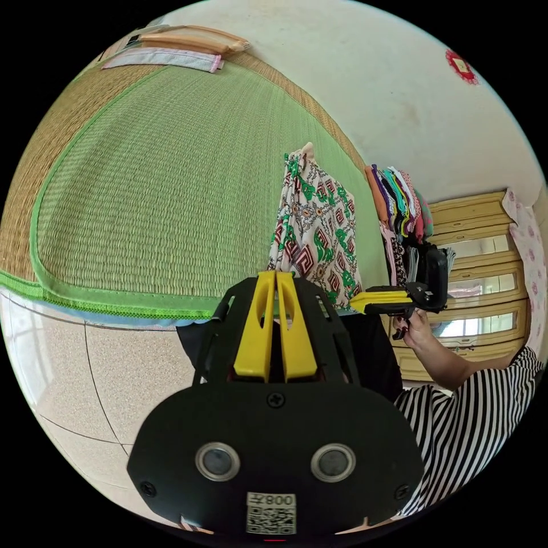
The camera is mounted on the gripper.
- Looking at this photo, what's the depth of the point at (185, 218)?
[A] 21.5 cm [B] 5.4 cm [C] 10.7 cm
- [A] 21.5 cm
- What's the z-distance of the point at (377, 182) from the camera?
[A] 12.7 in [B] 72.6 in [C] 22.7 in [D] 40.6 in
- [D] 40.6 in
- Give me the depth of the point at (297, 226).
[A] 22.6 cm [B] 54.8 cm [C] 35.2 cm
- [C] 35.2 cm
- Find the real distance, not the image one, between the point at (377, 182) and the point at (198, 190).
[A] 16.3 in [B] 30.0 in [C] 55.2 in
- [C] 55.2 in
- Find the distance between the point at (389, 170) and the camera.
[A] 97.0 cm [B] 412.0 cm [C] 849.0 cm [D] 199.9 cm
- [A] 97.0 cm
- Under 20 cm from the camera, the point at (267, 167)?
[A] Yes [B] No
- [B] No
